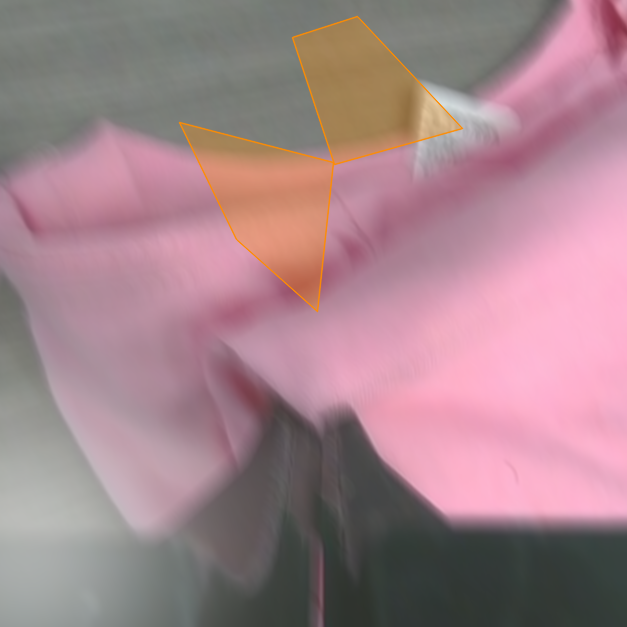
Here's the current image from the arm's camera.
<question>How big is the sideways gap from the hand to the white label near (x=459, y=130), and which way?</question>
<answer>right by 1.6 inches</answer>
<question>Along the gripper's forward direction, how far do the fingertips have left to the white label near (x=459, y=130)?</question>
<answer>3.5 inches</answer>
